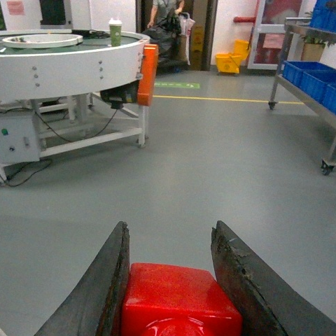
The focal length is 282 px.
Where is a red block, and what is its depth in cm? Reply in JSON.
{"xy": [176, 297], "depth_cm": 7.8}
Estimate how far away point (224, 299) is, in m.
0.080
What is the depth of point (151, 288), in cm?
8.2
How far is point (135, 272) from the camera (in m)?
0.091
